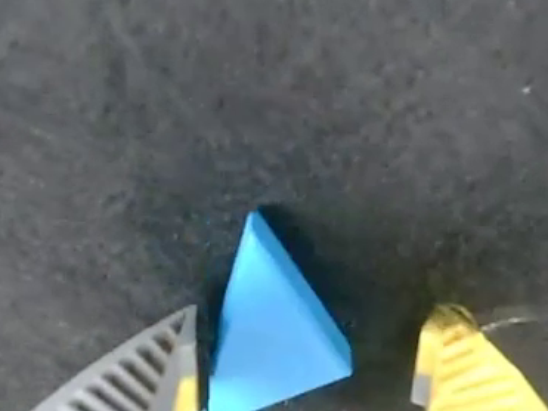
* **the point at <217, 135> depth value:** 0.10 meters
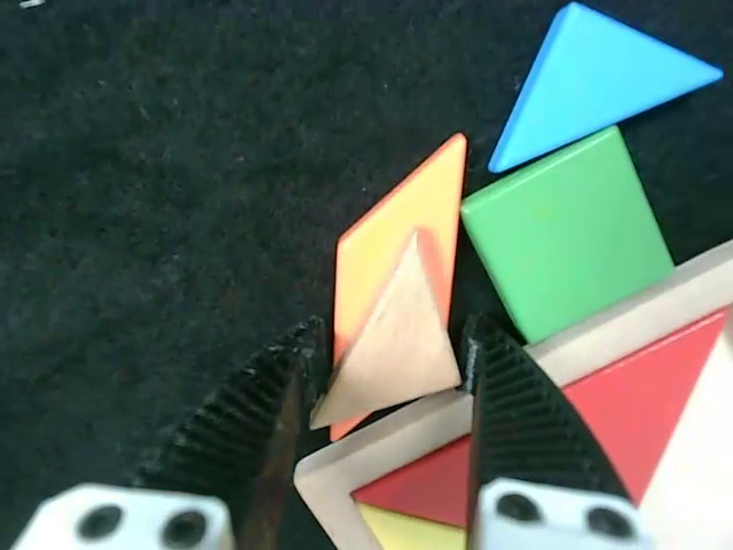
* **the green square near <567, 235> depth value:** 0.11 meters
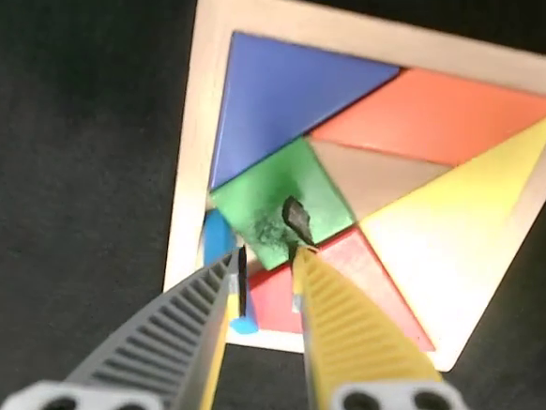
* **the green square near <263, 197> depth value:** 0.13 meters
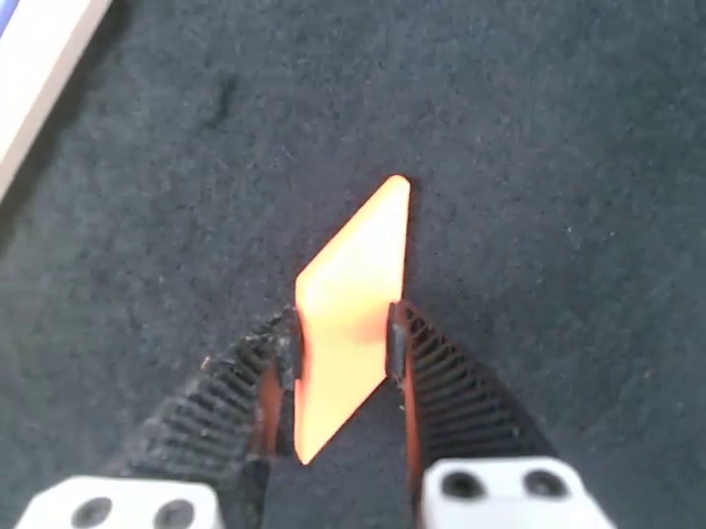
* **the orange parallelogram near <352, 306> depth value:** 0.12 meters
